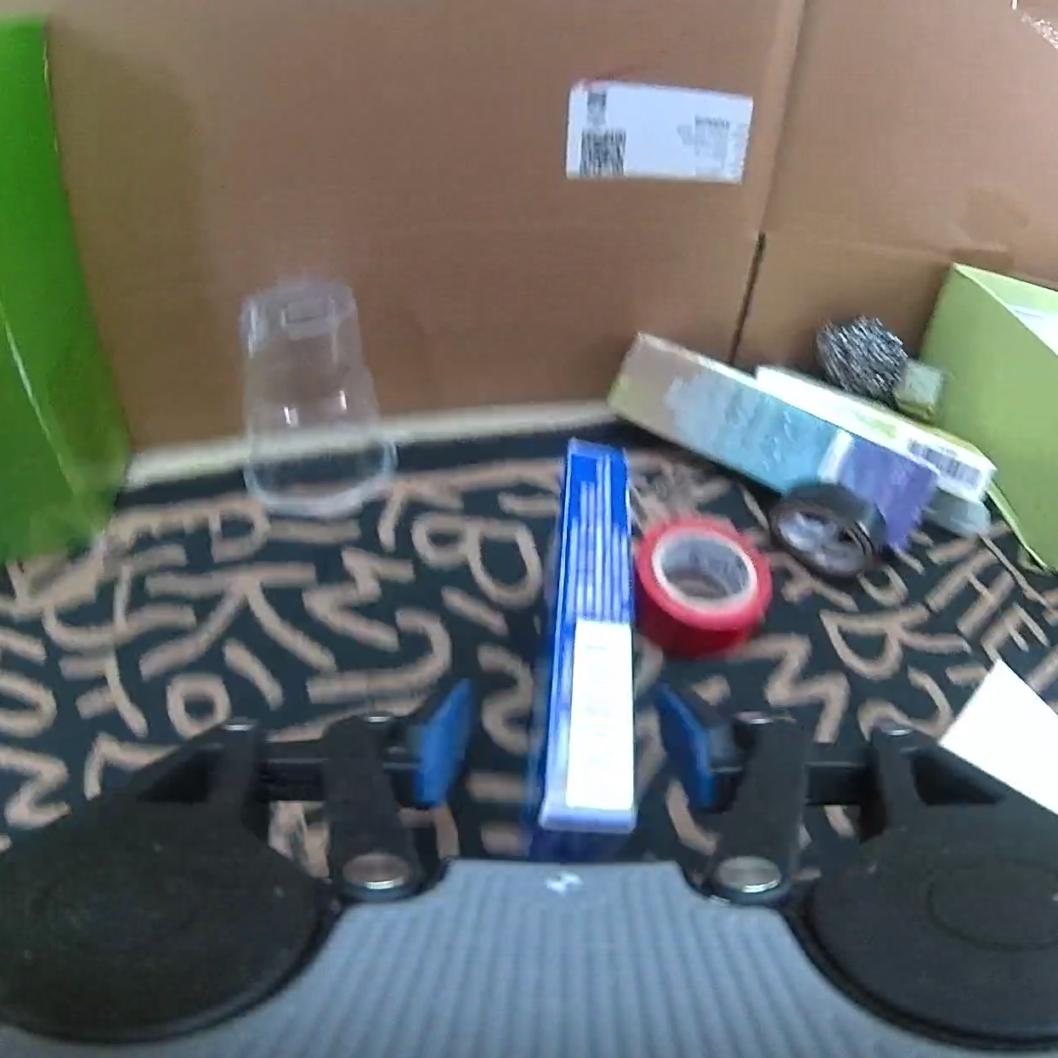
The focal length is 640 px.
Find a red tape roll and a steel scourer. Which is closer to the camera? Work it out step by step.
Red tape roll: at (701, 589), depth ≈ 20.3 cm
Steel scourer: at (862, 351), depth ≈ 28.8 cm
Compare the depths: 20.3 < 28.8
Closer: red tape roll
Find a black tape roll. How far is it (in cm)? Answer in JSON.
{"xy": [828, 529], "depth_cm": 23.1}
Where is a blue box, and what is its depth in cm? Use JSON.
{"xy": [591, 657], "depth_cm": 12.8}
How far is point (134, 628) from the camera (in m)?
0.182
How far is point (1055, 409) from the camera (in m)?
0.231
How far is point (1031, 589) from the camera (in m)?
0.236
